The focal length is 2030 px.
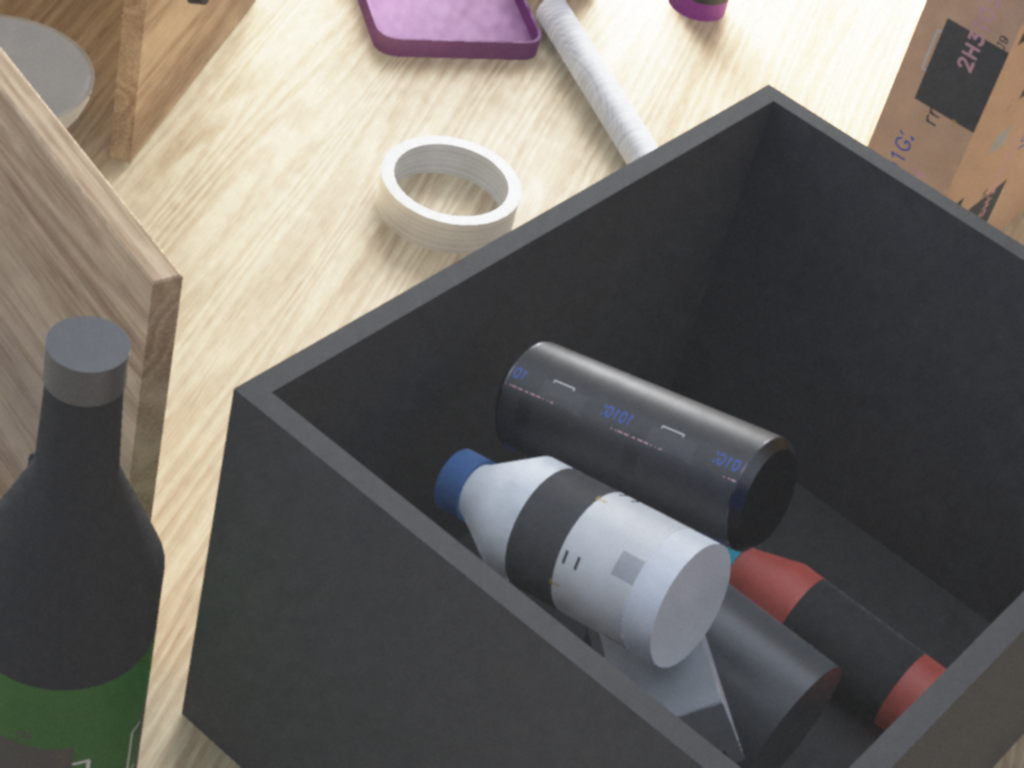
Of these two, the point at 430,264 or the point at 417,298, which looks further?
the point at 430,264

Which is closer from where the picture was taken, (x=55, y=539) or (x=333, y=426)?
(x=55, y=539)

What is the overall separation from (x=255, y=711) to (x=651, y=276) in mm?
329

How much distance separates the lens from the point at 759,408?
1.191 m

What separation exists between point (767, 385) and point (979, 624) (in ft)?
0.594

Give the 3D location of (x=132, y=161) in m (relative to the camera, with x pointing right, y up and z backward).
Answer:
(-0.242, 0.142, -1.292)

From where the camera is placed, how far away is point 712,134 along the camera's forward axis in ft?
3.458

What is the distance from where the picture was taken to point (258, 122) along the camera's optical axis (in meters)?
1.350

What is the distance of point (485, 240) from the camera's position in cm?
129.4

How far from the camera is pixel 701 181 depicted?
42.40 inches

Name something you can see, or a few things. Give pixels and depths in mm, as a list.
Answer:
- bottle [77,570]: 766 mm
- can [648,444]: 873 mm

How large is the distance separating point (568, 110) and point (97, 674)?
29.05 inches

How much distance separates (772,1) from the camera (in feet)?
5.279

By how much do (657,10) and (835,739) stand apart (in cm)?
69.4

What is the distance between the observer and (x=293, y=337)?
3.944 feet

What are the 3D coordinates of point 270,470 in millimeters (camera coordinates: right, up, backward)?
(-101, -36, -849)

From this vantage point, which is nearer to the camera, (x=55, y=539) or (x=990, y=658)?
(x=55, y=539)

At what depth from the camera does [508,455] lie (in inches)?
42.94
